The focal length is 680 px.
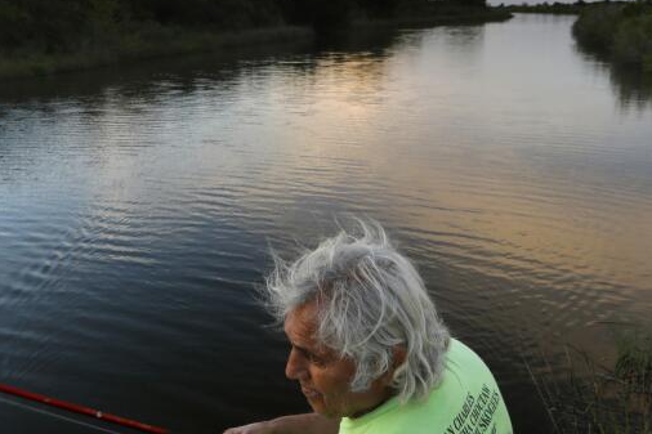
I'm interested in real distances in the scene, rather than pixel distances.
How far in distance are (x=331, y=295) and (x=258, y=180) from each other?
1263cm

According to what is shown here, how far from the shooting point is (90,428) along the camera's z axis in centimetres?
580

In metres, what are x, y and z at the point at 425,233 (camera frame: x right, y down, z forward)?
(1.51, 0.26, 10.72)

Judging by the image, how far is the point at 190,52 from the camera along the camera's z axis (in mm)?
50530

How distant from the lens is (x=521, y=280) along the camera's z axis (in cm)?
893

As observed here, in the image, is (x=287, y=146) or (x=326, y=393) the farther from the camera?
(x=287, y=146)

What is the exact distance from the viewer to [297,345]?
167 centimetres

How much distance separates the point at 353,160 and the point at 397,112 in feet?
25.3

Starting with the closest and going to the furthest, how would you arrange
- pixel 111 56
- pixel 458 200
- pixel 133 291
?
pixel 133 291 < pixel 458 200 < pixel 111 56

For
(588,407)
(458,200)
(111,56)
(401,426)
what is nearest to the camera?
(401,426)

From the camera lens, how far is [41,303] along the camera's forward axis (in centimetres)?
808

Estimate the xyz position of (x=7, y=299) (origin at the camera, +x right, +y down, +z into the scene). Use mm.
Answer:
(-3964, 1023, 8161)

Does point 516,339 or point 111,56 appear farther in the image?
point 111,56

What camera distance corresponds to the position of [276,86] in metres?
31.2

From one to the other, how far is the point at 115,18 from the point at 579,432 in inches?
1985

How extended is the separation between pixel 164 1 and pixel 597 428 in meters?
59.4

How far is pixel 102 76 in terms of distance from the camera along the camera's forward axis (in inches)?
1397

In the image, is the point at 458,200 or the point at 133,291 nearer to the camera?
the point at 133,291

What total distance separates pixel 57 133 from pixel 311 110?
8.74 meters

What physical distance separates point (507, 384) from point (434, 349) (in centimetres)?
527

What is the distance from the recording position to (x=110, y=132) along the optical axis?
65.3 ft

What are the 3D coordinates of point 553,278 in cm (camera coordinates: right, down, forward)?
(289, 80, 900)

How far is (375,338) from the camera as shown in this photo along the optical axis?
155 cm
